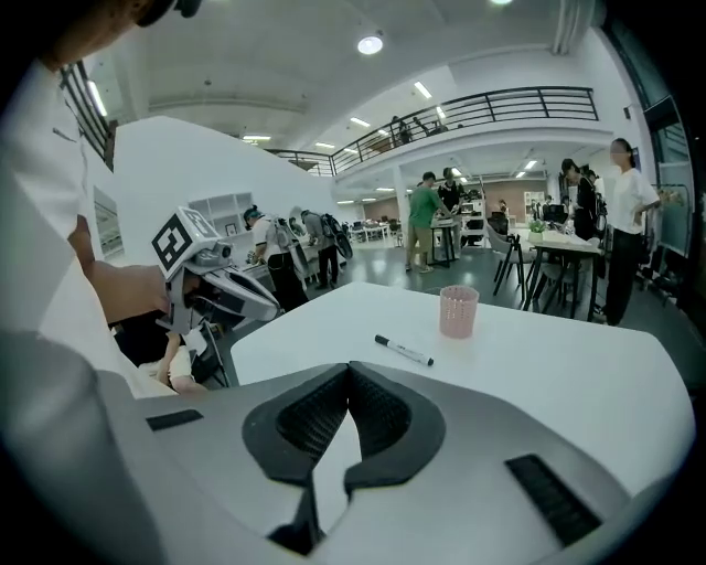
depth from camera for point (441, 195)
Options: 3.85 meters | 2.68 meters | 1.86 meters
2.68 meters
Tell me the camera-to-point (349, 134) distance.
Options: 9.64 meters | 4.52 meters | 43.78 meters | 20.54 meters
4.52 meters
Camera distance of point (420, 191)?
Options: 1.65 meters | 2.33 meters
2.33 meters
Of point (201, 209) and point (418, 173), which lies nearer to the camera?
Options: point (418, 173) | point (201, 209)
point (201, 209)
